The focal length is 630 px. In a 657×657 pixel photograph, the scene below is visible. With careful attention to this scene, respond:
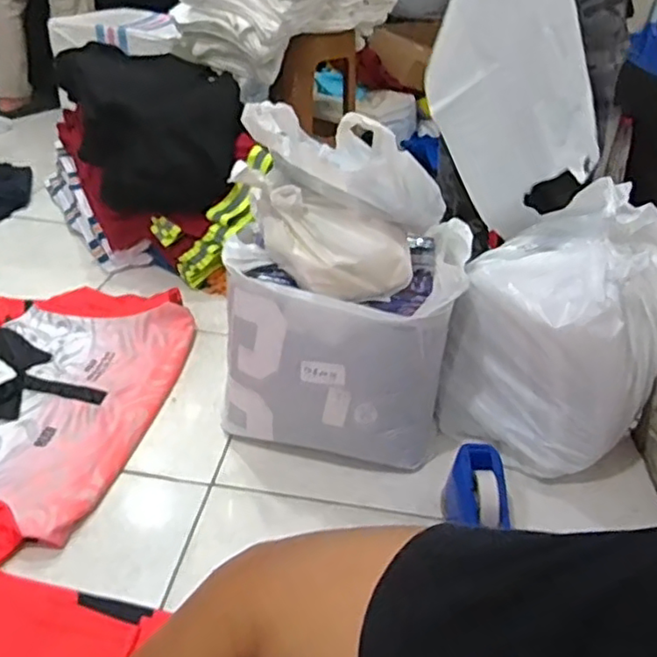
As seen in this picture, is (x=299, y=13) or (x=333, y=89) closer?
(x=299, y=13)

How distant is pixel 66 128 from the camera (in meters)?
1.627

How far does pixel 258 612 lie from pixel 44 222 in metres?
1.510

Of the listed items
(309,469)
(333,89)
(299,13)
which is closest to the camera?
(309,469)

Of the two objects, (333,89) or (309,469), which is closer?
(309,469)

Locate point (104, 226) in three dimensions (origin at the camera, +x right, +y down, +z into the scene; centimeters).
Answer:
(-49.2, -22.4, 141.3)

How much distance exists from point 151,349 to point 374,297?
488 mm

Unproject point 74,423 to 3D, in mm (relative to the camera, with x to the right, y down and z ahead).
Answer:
(-392, 147, 991)

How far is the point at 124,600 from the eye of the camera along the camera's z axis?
29.47 inches

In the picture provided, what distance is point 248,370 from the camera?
92.3 centimetres

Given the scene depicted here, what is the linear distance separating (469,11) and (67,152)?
3.414 ft

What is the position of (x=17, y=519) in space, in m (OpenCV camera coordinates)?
(-0.388, 0.239, 0.798)

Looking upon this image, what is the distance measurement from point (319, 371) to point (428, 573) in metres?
0.632

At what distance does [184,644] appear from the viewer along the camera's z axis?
0.949 feet

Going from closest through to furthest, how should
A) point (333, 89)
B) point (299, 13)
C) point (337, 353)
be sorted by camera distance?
1. point (337, 353)
2. point (299, 13)
3. point (333, 89)

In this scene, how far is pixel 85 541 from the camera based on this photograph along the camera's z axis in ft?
2.713

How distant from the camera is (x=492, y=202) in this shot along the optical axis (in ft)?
3.942

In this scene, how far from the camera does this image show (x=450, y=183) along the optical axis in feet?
4.821

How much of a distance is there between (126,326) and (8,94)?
1499mm

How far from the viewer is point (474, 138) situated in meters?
1.156

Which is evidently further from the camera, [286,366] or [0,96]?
[0,96]

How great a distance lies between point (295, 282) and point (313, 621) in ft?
2.228

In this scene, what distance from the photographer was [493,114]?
1127 mm
